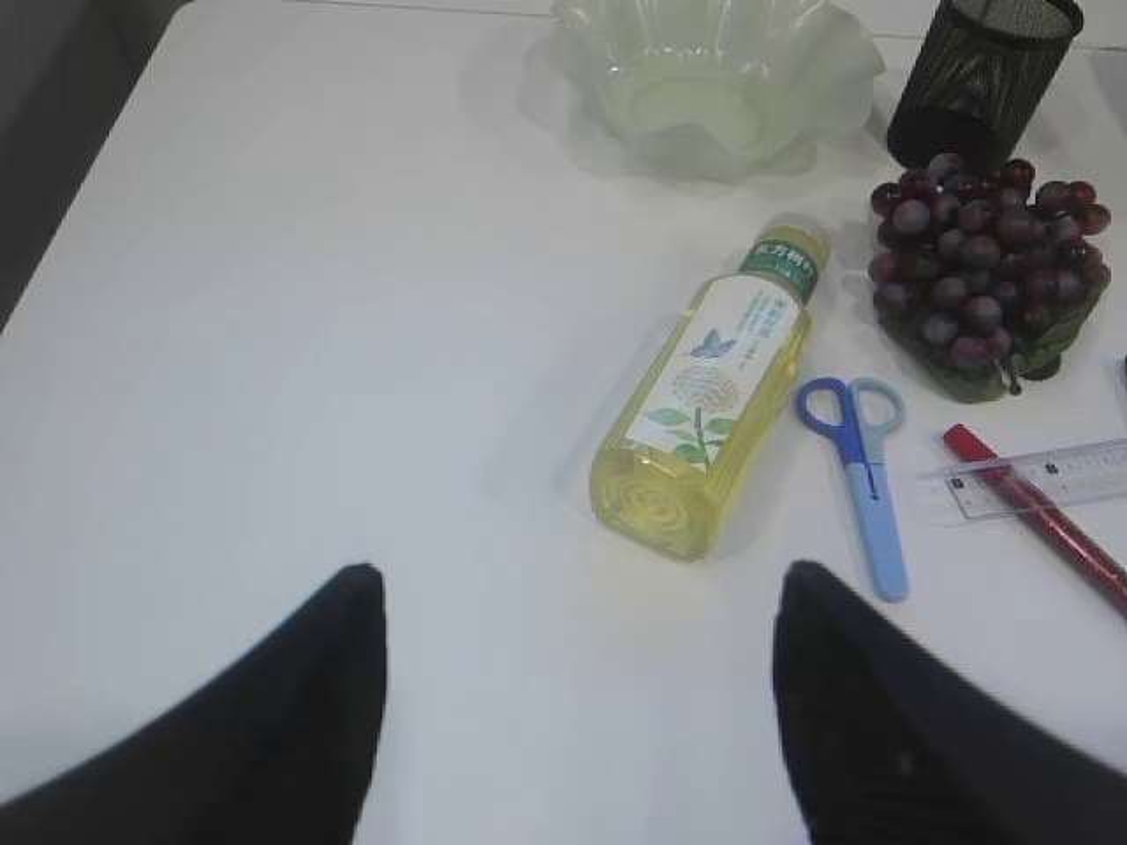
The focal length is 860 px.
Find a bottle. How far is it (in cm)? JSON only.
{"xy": [710, 409], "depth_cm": 36.8}
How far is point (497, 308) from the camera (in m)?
0.483
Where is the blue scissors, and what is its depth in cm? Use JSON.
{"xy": [860, 467], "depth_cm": 42.0}
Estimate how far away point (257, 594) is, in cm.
37.2
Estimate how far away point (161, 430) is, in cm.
42.1
